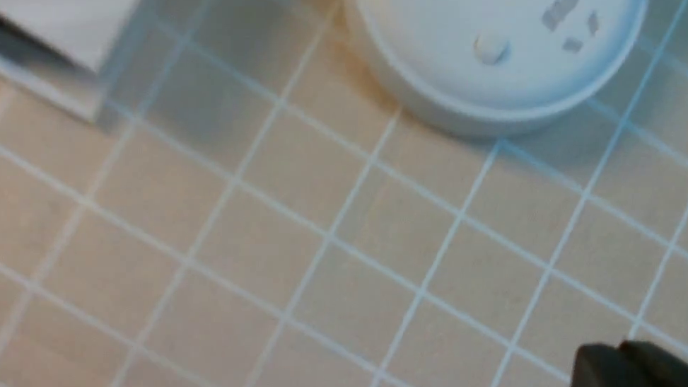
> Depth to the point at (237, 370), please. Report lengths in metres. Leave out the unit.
0.269
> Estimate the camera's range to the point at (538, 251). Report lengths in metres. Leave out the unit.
0.291
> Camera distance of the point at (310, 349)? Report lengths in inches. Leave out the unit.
10.8
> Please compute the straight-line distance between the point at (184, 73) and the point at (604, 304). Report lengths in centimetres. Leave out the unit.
21.5
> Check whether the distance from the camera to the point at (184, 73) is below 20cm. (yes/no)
No.
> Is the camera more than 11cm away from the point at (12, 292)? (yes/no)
Yes.
